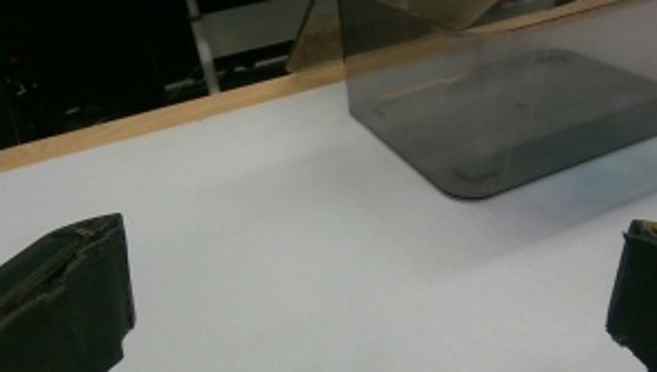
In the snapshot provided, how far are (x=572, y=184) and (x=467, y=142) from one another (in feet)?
0.256

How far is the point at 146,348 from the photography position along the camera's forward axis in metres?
0.222

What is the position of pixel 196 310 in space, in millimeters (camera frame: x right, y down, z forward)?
(-66, 62, 239)

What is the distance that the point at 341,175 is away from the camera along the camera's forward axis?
325 millimetres

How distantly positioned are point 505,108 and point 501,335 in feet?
0.380

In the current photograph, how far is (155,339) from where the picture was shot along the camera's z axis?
0.226 m

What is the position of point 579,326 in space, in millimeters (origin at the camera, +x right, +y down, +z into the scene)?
(109, 61, 207)

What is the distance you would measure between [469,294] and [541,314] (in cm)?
3.2

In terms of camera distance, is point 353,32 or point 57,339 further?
point 353,32

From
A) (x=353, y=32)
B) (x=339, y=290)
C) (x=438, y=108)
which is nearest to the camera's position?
(x=339, y=290)

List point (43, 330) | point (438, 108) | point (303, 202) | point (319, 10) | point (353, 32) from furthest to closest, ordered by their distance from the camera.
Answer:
point (319, 10), point (353, 32), point (303, 202), point (438, 108), point (43, 330)

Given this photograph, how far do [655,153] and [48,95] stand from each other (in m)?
1.928

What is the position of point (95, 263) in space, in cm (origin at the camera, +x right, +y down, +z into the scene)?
(-3.6, 1.2, 7.4)

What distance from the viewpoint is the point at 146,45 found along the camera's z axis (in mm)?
1624

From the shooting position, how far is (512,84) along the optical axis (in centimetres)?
24.8

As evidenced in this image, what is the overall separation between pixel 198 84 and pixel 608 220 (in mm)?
1695

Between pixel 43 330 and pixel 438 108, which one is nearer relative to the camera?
pixel 43 330

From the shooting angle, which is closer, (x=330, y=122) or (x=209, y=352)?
(x=209, y=352)

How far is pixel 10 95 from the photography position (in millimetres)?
1286

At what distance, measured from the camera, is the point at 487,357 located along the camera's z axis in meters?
0.199

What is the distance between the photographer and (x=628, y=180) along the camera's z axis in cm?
28.9

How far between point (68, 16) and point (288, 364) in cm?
175.1

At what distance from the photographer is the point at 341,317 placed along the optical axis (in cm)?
22.5
